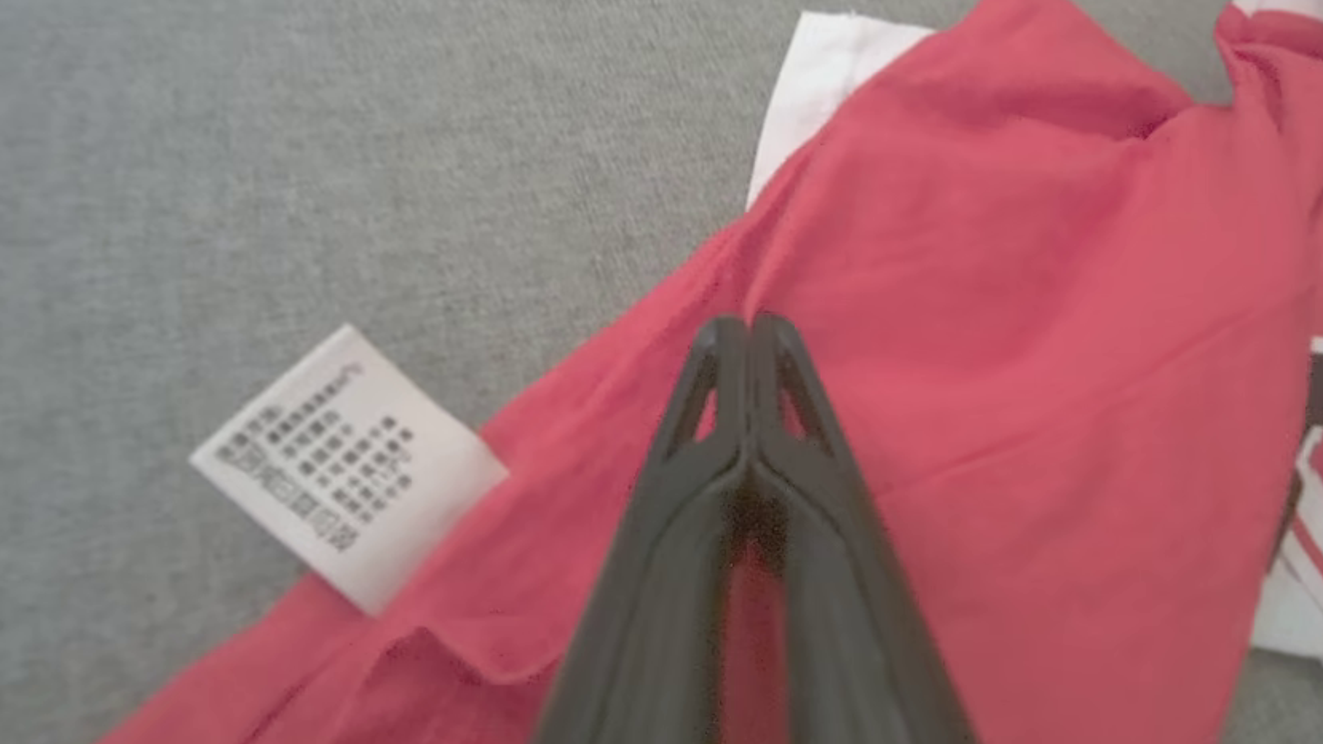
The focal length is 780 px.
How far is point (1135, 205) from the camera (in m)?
0.157
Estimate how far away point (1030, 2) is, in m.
0.192
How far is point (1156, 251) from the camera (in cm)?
14.5
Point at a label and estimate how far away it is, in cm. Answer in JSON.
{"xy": [348, 463], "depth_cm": 10.4}
